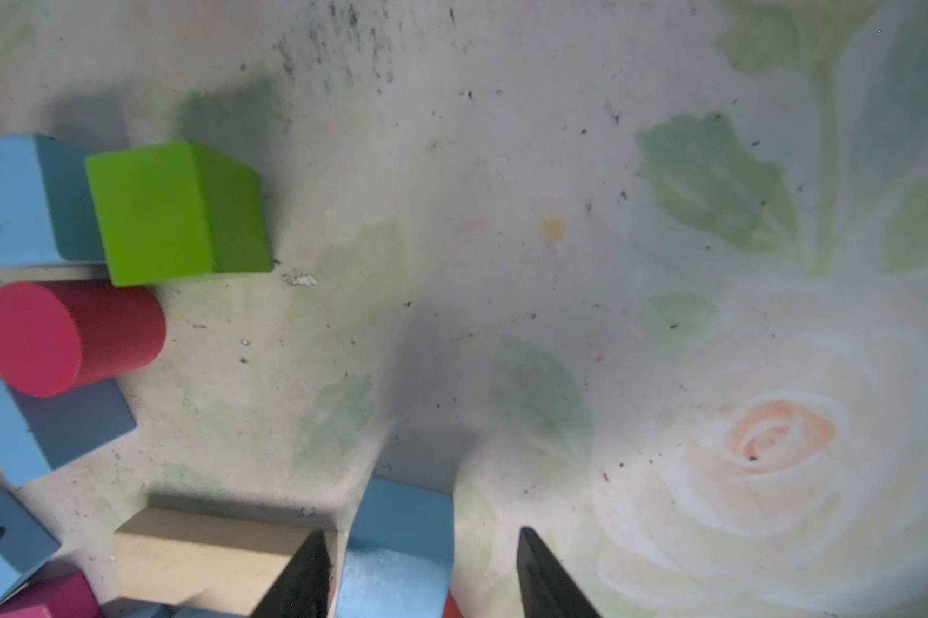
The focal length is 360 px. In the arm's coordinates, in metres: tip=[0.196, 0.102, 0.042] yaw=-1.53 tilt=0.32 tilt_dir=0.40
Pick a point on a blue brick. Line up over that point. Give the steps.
Blue brick: at (14, 190)
Where the gripper would land: (427, 474)
Offset right in the image ≈ -0.104 m
Offset up in the image ≈ 0.083 m
Image right, in the arm's axes = (cos(yaw), sin(yaw)) = (cos(-1.53), sin(-1.53)) = (0.041, -0.999)
Image up, in the arm's axes = (-sin(yaw), cos(yaw)) = (0.999, 0.041)
Move = offset right × image right + offset up × image up = -0.104 × (0.041, -0.999) + 0.083 × (0.999, 0.041) = (0.079, 0.107) m
Target = tip + move = (0.196, 0.102) + (0.079, 0.107) = (0.275, 0.209) m
Length of the move = √(0.079² + 0.107²) = 0.133 m
Lined up already (within 0.02 m)? 0.133 ≥ 0.02, so no
